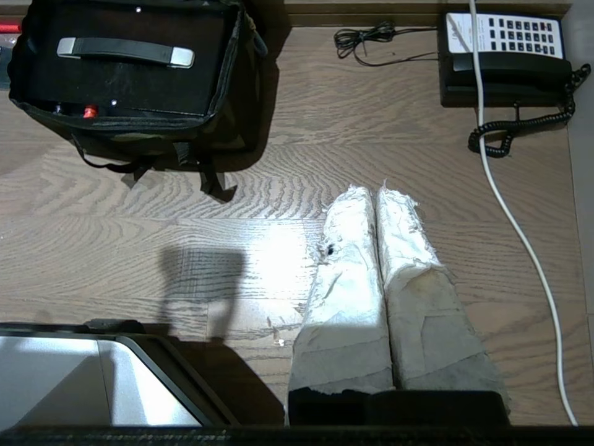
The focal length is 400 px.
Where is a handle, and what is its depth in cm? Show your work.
Position in the image: (77, 47)
Edges: (58, 44), (194, 57)
Apparent span = sqrt((194 - 58)^2 + (57 - 44)^2) = 137 px
Physical span ≈ 20.0 cm
Distance = focal length * physical span / apparent span = 400 * 20.0 / 137 = 58.4 cm
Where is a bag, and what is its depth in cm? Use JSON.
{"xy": [134, 72], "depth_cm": 56.8}
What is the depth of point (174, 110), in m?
0.555
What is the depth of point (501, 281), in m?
0.654
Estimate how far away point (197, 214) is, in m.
0.683
